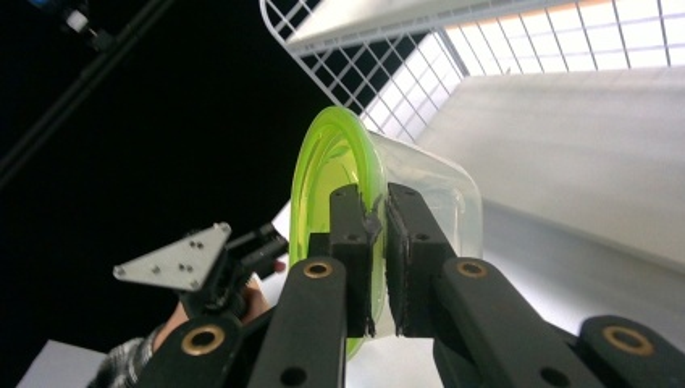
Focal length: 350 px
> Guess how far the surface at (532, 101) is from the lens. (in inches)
~13.4 in
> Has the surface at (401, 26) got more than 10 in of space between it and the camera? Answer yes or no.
no
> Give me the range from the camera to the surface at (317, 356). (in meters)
~0.050 m
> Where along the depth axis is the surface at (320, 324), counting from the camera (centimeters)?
~5.7 cm
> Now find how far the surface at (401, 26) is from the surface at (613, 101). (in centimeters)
~20.8 cm
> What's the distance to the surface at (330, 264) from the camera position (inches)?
~2.9 in
